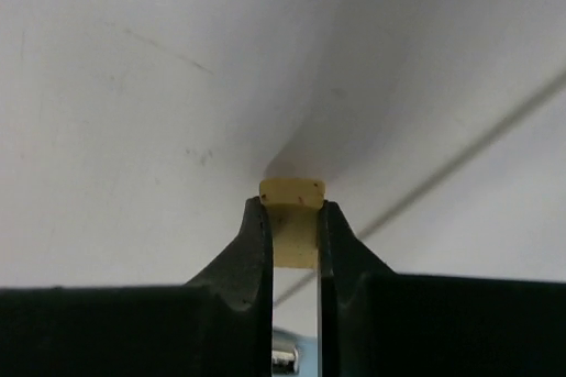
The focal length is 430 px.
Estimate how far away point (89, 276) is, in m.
0.200
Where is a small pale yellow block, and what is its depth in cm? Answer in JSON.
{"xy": [291, 201], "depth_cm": 12.7}
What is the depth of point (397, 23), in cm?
11.7
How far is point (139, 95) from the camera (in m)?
0.135
